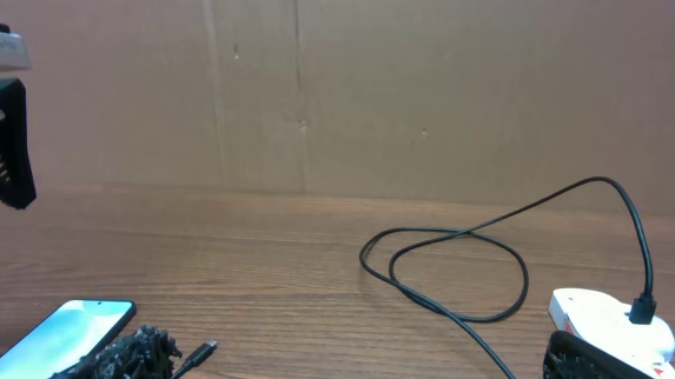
how much do we shift the wrist sideways to center the fingers on the phone at pixel (85,323)
Answer in a sentence.
Answer: The side offset from the fingertips to the phone at pixel (85,323) works out to 260 millimeters left.
How far does the hand need to go straight ahead to be even with the phone at pixel (85,323)? Answer in a sentence.
Answer: Looking down the gripper's axis, the fingertips are behind the phone at pixel (85,323) by 206 millimeters.
